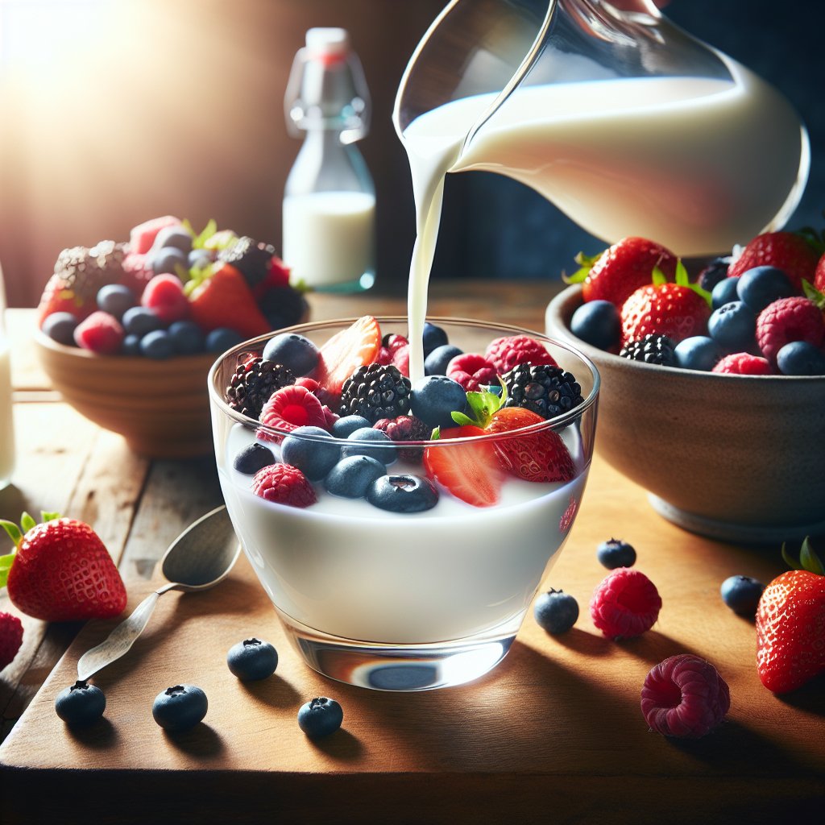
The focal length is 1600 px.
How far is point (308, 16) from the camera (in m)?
1.356
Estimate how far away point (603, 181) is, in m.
0.706
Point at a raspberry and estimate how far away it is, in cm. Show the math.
Pixel: (685, 697)
Endpoints: (642, 699), (729, 694)
Size in pixels = sqrt((729 - 642)^2 + (699 - 694)^2) = 87 px
Actual size: about 2.7 cm
Depth = focal length * actual size / size in pixels = 1600 * 2.7 / 87 = 49.7 cm
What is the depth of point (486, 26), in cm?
62.8
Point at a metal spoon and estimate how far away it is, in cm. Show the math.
Pixel: (181, 573)
Endpoints: (79, 680), (231, 521)
Size in pixels = sqrt((231 - 79)^2 + (680 - 521)^2) = 220 px
Actual size: about 8.0 cm
Depth = focal length * actual size / size in pixels = 1600 * 8.0 / 220 = 58.2 cm
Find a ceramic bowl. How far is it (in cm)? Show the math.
Pixel: (137, 396)
Endpoints: (38, 354), (211, 427)
Size in pixels = sqrt((211 - 38)^2 + (427 - 354)^2) = 188 px
Actual size: about 7.9 cm
Depth = focal length * actual size / size in pixels = 1600 * 7.9 / 188 = 67.2 cm
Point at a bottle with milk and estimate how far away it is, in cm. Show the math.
Pixel: (329, 169)
Endpoints: (324, 28), (332, 290)
Size in pixels = sqrt((332 - 324)^2 + (290 - 28)^2) = 262 px
Actual size: about 16.6 cm
Depth = focal length * actual size / size in pixels = 1600 * 16.6 / 262 = 101.4 cm
